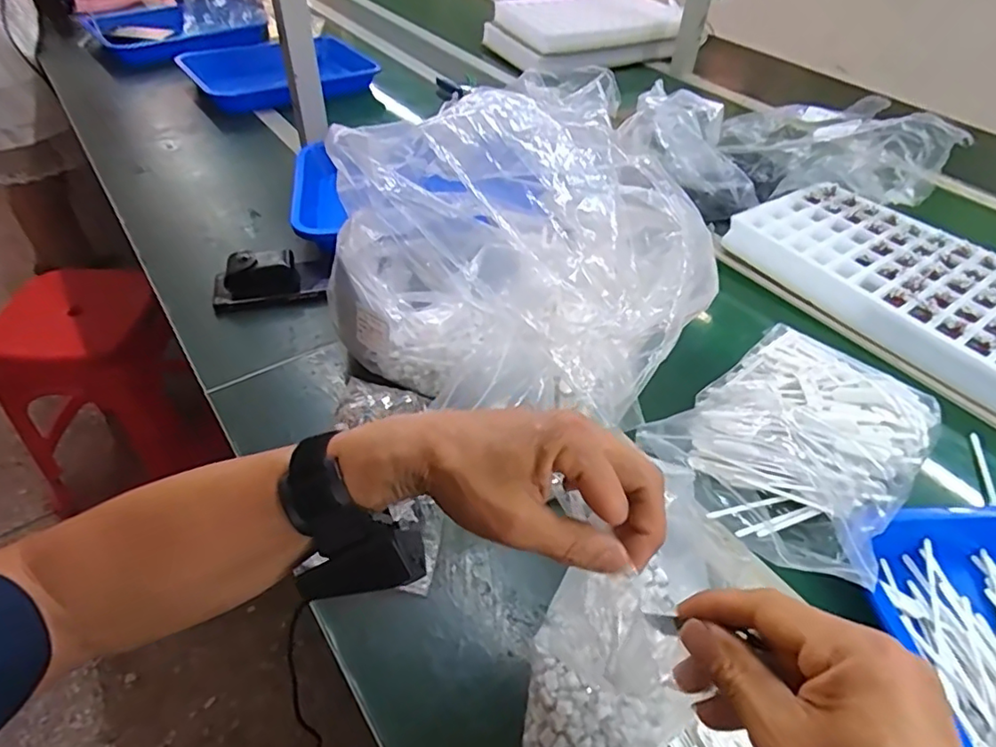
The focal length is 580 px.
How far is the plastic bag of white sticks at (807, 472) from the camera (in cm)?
56.6
